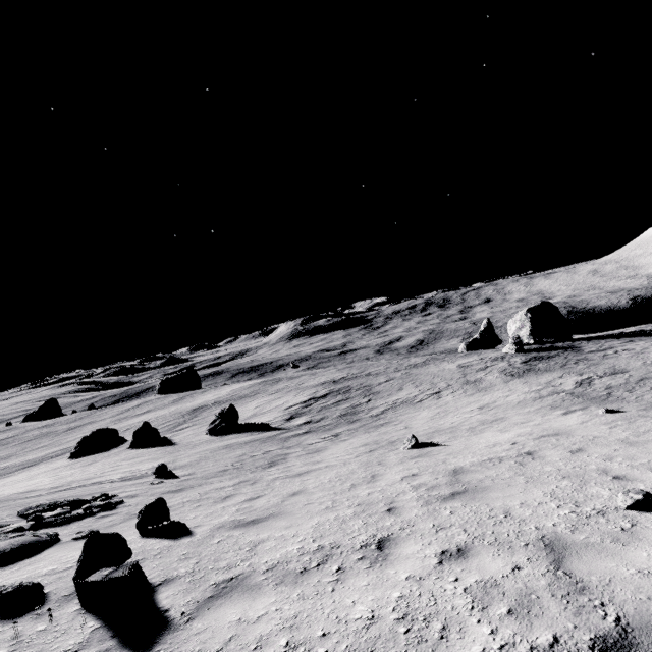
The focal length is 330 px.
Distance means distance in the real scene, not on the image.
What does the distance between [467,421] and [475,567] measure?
1287cm

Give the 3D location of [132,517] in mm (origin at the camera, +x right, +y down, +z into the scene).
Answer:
(-5024, 4971, 8484)

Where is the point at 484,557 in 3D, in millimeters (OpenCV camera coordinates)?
(1929, 2822, 3969)

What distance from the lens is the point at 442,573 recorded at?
3.78m

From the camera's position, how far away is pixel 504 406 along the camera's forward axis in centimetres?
1694

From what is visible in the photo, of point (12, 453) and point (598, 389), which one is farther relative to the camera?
point (12, 453)

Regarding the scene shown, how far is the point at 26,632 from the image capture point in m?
3.73

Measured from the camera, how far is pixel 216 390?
6919 centimetres

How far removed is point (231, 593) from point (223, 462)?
41.8 ft

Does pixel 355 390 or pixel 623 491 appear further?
pixel 355 390

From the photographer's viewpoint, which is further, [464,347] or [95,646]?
[464,347]

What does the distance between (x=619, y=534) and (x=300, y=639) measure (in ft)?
13.1

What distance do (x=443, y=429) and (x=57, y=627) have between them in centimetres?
1397

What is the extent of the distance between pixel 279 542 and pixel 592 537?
442cm

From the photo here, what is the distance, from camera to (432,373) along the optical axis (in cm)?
3422

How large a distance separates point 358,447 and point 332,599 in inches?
430

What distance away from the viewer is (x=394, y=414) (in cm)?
2108

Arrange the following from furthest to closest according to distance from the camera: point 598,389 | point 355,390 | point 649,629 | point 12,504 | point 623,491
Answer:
1. point 355,390
2. point 598,389
3. point 12,504
4. point 623,491
5. point 649,629

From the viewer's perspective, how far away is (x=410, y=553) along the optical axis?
4375 millimetres

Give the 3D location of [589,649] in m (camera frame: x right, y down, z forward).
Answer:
(1.97, 2.42, 2.44)

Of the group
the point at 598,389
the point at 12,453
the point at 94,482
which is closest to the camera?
the point at 94,482

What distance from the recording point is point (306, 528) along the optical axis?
19.4 feet

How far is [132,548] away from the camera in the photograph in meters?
5.89
